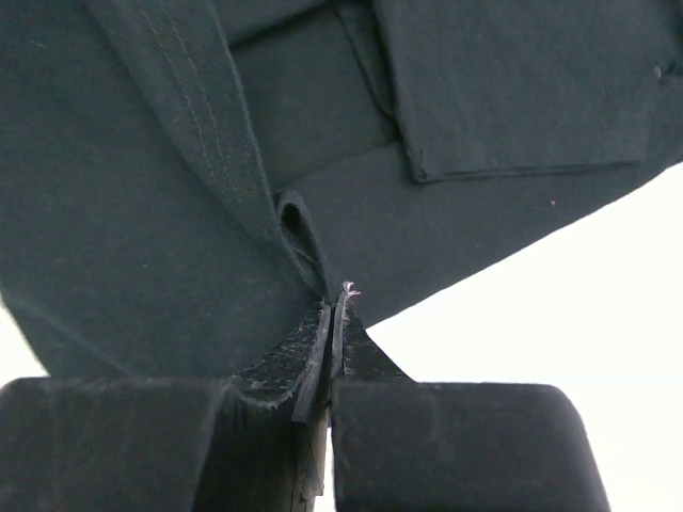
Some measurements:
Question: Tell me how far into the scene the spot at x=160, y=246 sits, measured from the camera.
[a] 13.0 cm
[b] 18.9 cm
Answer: b

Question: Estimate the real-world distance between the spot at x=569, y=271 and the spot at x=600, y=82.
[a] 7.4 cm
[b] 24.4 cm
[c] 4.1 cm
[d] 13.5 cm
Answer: d

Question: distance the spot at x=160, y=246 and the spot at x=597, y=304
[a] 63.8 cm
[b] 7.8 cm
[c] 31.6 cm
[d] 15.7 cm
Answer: c

